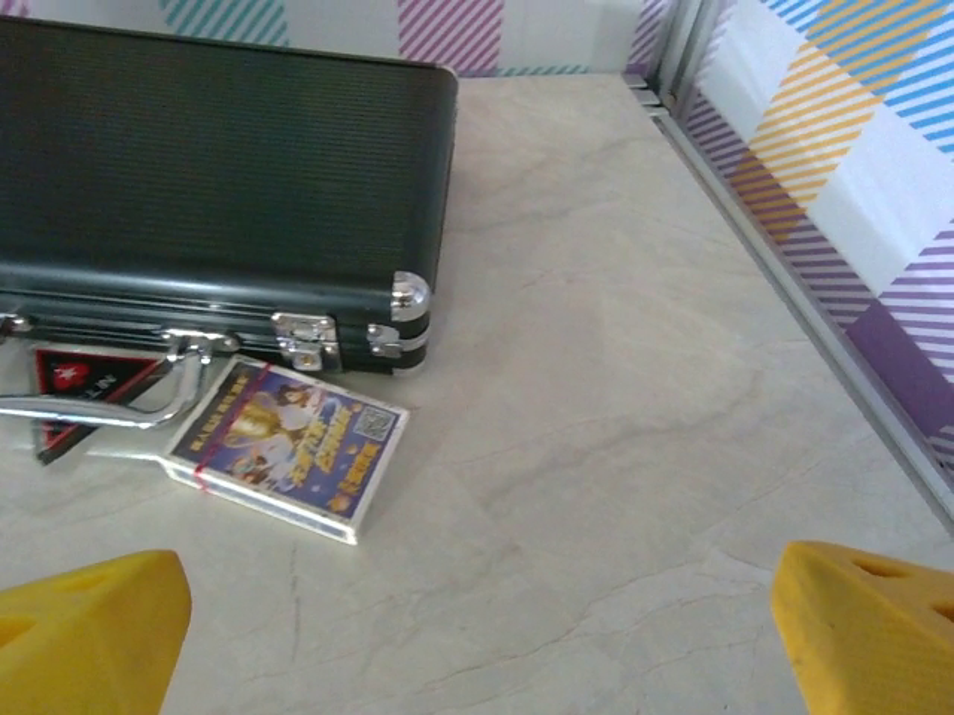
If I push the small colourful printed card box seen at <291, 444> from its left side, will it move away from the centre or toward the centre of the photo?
toward the centre
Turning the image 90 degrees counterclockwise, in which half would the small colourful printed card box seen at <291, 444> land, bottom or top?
bottom
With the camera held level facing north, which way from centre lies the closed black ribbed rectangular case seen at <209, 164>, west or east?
west
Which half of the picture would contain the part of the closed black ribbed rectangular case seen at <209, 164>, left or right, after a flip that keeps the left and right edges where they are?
left
